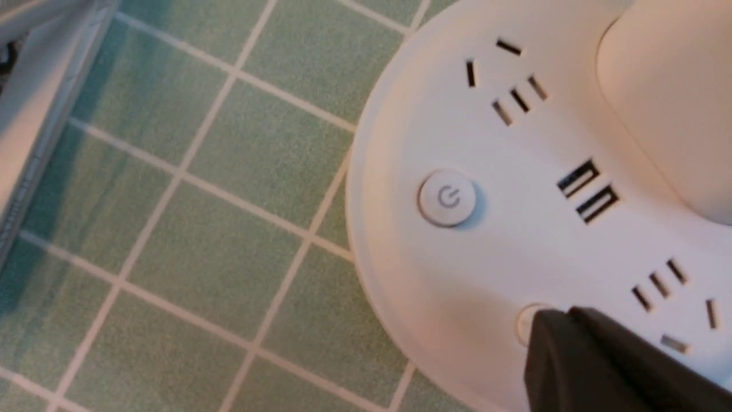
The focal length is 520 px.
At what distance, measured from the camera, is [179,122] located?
0.170 m

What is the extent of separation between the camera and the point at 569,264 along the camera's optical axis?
13.9 cm

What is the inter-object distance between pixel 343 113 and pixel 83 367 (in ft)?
0.372

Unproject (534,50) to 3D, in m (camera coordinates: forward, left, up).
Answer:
(0.146, -0.044, 0.046)

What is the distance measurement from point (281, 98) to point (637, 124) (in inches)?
4.22

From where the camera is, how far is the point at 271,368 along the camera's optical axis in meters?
0.162

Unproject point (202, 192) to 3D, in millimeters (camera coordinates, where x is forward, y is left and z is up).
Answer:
(167, 56, 7)

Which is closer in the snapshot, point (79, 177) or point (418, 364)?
point (418, 364)

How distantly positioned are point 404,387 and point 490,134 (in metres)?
0.082

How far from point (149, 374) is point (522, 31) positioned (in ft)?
0.494

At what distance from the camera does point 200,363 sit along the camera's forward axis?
0.529 feet

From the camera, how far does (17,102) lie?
0.161 metres

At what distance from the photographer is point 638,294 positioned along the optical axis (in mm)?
139

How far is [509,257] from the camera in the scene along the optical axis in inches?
5.44

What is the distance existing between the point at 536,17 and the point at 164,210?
0.127 m

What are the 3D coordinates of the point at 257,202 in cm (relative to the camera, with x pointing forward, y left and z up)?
(16.8, 3.9, 0.4)

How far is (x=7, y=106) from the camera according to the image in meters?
0.161

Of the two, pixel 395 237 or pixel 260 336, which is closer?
pixel 395 237

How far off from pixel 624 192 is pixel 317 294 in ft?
0.312

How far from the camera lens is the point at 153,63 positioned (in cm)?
17.2
